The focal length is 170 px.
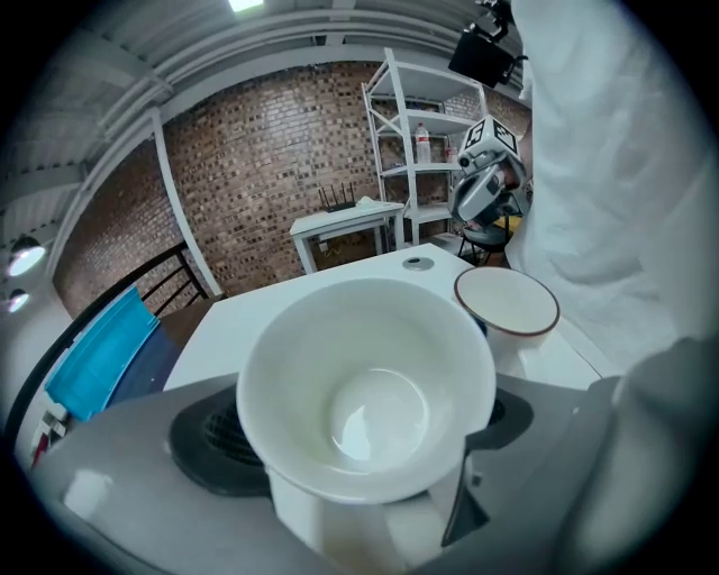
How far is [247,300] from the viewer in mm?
352

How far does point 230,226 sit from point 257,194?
0.464 m

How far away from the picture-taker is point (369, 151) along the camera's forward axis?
4.980 ft

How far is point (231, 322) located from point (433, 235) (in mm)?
2374

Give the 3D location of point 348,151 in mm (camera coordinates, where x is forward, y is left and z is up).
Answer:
(1481, 103, 1399)

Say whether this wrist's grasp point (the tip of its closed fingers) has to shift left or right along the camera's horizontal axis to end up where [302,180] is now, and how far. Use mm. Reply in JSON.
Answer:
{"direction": "left", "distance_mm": 581}

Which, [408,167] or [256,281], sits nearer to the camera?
[408,167]

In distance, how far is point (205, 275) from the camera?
5.134ft

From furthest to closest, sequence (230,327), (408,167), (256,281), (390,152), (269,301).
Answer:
(256,281) → (390,152) → (408,167) → (269,301) → (230,327)

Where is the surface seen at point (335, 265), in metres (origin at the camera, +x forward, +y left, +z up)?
(2.049, 0.286, 0.252)

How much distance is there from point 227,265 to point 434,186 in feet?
8.808

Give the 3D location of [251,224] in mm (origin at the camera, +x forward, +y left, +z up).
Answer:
(1603, 1167, 675)

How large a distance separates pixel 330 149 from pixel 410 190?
0.969 meters

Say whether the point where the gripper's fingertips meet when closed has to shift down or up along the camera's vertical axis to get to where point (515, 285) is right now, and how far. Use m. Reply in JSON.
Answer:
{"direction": "up", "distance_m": 0.054}

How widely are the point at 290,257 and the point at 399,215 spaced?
1328mm

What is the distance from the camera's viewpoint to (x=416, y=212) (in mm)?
1275

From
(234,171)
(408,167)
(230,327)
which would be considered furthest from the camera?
(234,171)

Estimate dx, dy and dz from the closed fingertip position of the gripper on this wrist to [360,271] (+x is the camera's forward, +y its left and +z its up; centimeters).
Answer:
(25.6, 0.5, 8.6)

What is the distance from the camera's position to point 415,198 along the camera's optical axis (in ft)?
3.997

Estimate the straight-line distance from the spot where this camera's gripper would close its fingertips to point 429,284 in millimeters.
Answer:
212

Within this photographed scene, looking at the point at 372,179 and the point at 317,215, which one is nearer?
the point at 317,215

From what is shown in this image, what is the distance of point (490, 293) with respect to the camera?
0.411 feet

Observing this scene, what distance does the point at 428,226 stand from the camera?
208.1cm

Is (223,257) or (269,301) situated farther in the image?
(223,257)

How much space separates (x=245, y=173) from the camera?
133.7cm

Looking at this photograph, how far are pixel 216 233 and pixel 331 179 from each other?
1.414 metres

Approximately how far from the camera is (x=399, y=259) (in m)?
0.381
